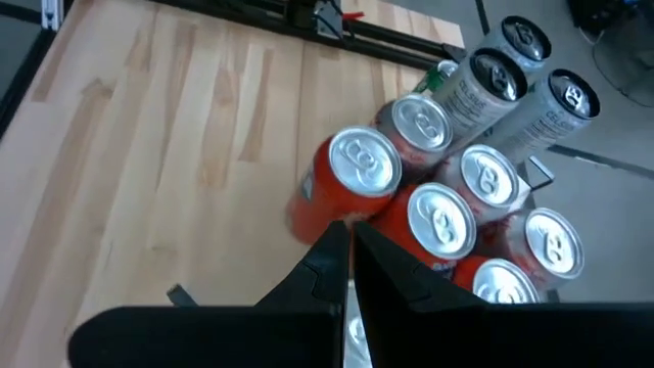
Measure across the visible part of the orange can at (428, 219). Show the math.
True span ≈ 6.3 cm
Edge pixels: (395, 196), (471, 250)
Span in pixels = √((471 - 395)² + (250 - 196)²) = 93 px
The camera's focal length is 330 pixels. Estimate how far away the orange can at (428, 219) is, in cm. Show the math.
Depth = focal length × true span / span in pixels = 330 × 6.3 / 93 = 22.4 cm
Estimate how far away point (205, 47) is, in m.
0.563
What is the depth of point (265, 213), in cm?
47.3
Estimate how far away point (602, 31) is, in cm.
277.6
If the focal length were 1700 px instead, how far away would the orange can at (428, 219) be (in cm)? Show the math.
Depth = focal length × true span / span in pixels = 1700 × 6.3 / 93 = 115.2 cm
